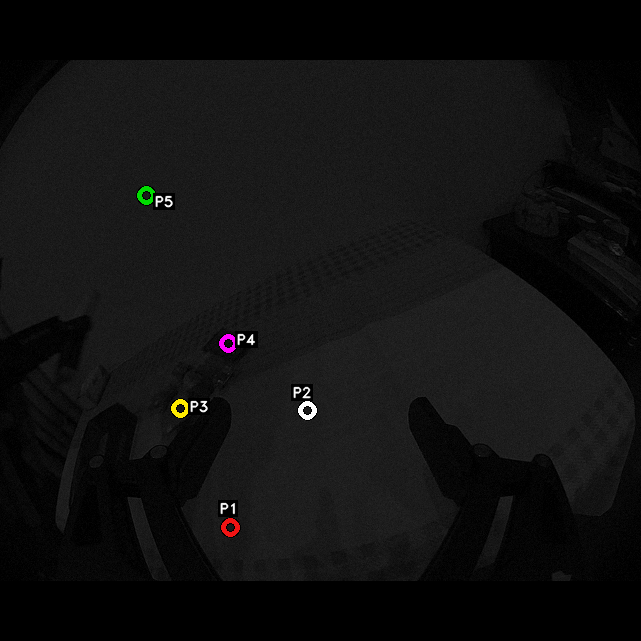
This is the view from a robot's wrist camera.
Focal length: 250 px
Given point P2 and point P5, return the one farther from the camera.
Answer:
Point P5
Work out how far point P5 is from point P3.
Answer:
Roughly 456 millimetres
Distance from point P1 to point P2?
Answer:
Roughly 159 millimetres
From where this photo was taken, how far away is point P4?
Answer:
Roughly 399 millimetres
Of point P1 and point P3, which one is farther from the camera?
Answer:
Point P3
